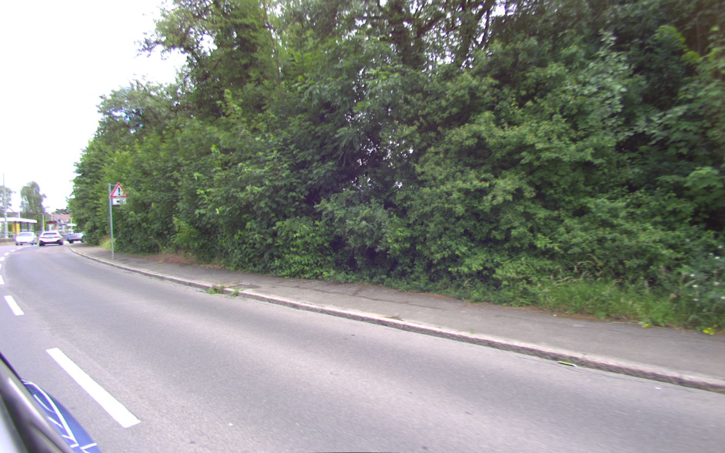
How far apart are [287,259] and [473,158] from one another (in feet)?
18.5

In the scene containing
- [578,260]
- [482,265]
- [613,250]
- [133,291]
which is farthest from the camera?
[133,291]

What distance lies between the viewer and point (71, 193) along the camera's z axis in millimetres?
35019

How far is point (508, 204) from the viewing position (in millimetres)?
6967

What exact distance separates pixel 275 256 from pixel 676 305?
8.86 m

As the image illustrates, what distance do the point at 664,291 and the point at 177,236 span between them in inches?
635

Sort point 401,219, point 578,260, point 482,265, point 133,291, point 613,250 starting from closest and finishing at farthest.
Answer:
point 613,250, point 578,260, point 482,265, point 401,219, point 133,291

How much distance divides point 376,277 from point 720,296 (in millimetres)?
5957

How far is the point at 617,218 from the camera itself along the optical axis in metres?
6.03

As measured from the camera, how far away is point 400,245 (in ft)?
25.9

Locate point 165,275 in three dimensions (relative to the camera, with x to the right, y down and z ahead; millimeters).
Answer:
(-6002, 1538, 11818)

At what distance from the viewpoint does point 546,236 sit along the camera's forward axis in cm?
652

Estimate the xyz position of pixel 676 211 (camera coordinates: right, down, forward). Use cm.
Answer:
(481, -20, 567)

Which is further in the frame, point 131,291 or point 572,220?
point 131,291

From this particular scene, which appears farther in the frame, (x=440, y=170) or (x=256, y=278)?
(x=256, y=278)

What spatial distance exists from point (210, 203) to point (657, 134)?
35.4 ft

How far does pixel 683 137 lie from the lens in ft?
20.8

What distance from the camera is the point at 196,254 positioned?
46.5 ft

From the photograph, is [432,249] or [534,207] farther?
[432,249]

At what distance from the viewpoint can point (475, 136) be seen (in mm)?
6854

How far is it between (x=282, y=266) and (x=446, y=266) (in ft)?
17.1

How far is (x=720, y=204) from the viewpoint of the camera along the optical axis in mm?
5584

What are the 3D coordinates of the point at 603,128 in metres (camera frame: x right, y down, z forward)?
(4.17, -1.59, 6.38)
